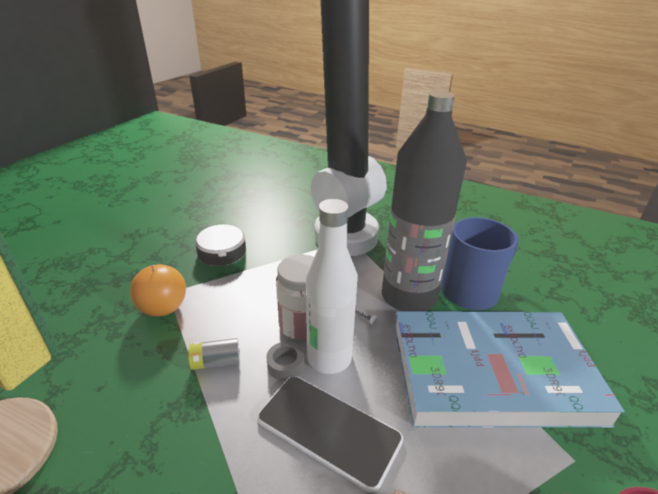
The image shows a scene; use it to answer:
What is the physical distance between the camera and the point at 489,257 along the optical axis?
611 mm

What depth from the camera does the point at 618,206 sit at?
2416 millimetres

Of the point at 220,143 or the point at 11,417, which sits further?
the point at 220,143

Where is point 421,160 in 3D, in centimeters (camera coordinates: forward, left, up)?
(52.9, -11.2, 10.5)

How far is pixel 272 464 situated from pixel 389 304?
0.295m

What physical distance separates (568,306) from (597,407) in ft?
0.705

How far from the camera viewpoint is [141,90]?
1.333 m

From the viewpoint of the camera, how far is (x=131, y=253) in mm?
771

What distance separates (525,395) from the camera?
0.507 metres

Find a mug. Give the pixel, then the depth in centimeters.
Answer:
(478, 267), 62.4 centimeters

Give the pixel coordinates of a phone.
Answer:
(332, 432)

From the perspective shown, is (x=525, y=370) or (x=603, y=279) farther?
(x=603, y=279)

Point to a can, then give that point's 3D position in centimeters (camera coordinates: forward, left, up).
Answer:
[220,245], at (73.4, 18.2, 0.2)

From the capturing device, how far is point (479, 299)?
656mm

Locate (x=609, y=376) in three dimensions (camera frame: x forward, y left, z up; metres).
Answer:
(0.570, -0.366, -0.169)

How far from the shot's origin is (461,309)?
66.9cm

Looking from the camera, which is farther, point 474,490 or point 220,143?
point 220,143

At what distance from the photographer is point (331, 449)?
1.547 ft

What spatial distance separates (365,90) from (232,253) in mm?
338

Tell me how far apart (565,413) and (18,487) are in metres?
0.583
